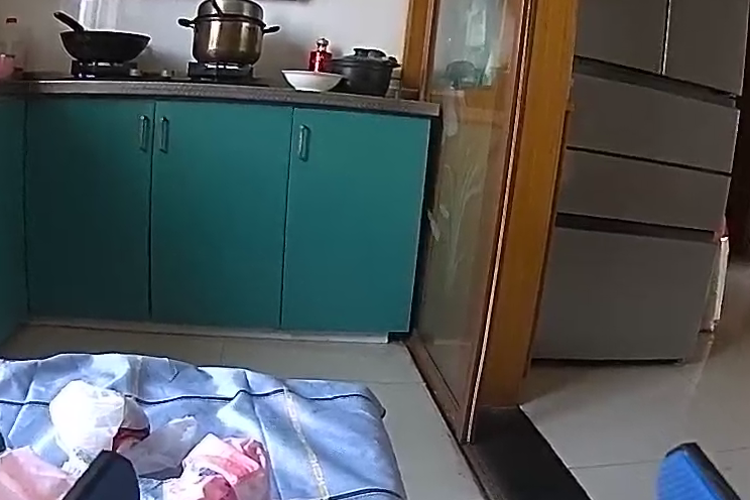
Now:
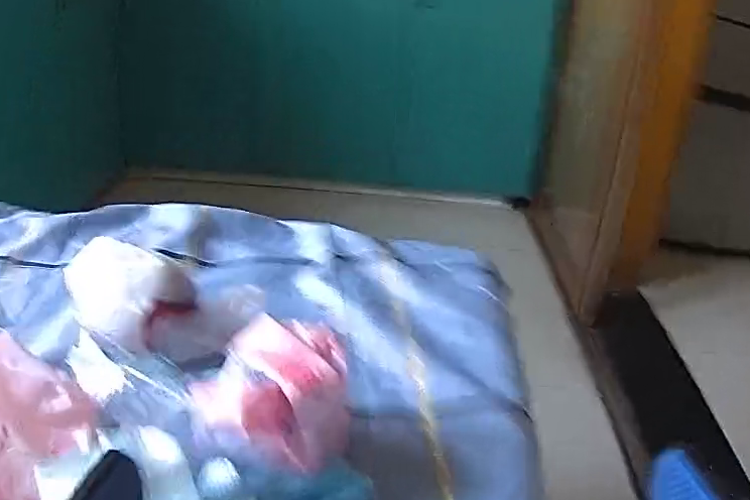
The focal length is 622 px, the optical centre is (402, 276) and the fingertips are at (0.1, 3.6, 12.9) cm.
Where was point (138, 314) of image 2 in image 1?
[109, 437]
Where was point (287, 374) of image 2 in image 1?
[230, 470]
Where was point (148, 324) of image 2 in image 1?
[115, 445]
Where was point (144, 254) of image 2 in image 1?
[107, 393]
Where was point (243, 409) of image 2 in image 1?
[203, 494]
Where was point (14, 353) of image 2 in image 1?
[37, 462]
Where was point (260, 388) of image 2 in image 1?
[213, 480]
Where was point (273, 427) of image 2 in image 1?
out of view
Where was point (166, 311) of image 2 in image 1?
[128, 436]
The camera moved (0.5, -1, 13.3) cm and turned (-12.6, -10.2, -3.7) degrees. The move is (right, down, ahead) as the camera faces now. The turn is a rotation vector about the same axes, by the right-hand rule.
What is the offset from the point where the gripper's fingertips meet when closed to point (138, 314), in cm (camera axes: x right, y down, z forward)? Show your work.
Match in image 1: (109, 437)
Lens distortion: too large to triangulate
Depth by eye ≈ 32.3 cm
Right of the camera ≈ -14.6 cm
Down from the camera ≈ 2.1 cm
Offset = (right, down, depth) − fingertips = (-14.6, 2.1, 32.3) − (0.1, 3.6, 12.9) = (-14.7, -1.5, 19.4) cm
Between the fingers? no
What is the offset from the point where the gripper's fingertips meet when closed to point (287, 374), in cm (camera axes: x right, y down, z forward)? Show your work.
Match in image 1: (230, 470)
Lens distortion: too large to triangulate
Depth by eye ≈ 26.0 cm
Right of the camera = (x − centre x) × depth ÷ focal length = (287 − 402) × 26.0 ÷ 622 = -4.8 cm
Down from the camera = (y − centre y) × depth ÷ focal length = (374 − 276) × 26.0 ÷ 622 = 4.1 cm
Offset = (right, down, depth) − fingertips = (-4.8, 4.1, 26.0) − (0.1, 3.6, 12.9) = (-4.9, 0.5, 13.1) cm
Between the fingers? no
